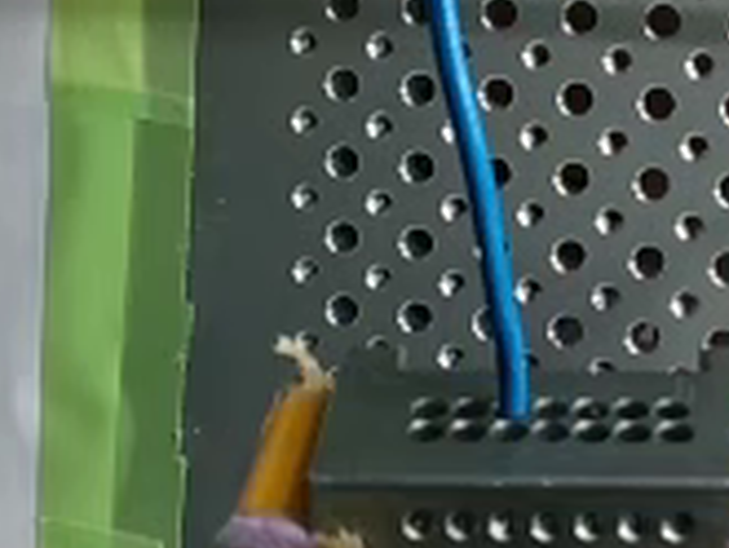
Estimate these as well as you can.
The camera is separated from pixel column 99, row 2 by 35.4 centimetres.
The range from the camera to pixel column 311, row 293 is 35.7 centimetres.
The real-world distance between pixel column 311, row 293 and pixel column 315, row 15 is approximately 7.3 centimetres.
